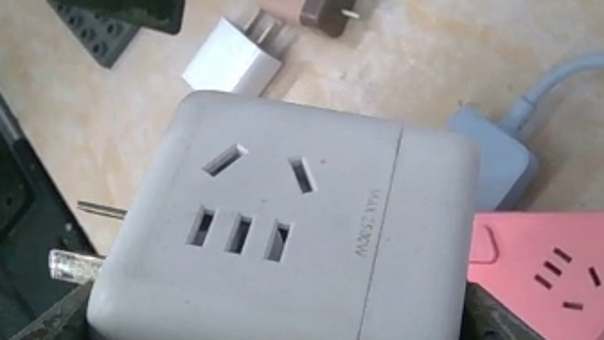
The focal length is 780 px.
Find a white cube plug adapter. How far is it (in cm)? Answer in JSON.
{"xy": [277, 294], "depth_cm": 11.6}
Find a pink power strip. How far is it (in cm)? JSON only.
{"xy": [568, 267], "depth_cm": 29.4}
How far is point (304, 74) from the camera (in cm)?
44.1
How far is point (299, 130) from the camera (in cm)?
13.9
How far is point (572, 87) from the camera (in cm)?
37.0
